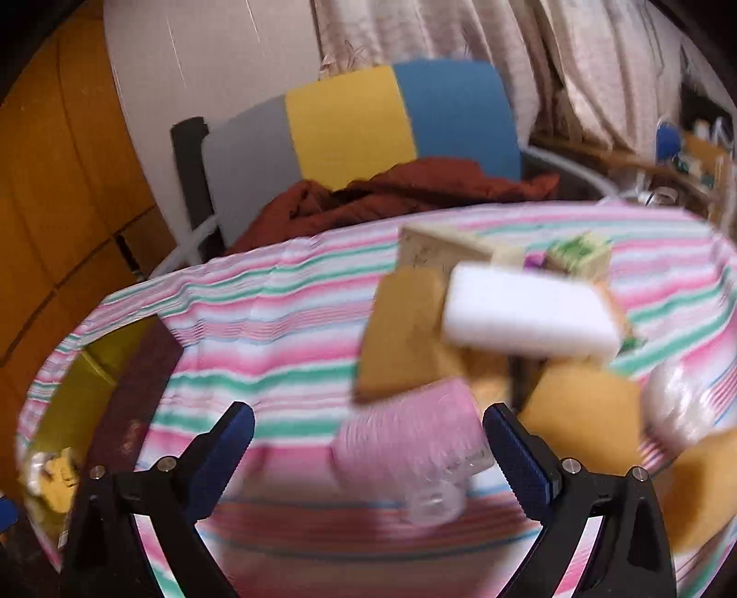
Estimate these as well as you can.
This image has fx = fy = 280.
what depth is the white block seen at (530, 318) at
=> 12.1 centimeters.
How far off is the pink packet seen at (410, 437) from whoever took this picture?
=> 10.4 centimeters.
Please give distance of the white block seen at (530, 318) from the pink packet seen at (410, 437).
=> 8.0 centimeters.
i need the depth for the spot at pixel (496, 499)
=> 11.4 centimeters.
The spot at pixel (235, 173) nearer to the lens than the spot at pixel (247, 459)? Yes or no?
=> No.
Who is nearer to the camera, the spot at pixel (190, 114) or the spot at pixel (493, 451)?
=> The spot at pixel (493, 451).
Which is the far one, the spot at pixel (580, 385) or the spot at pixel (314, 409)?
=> The spot at pixel (314, 409).
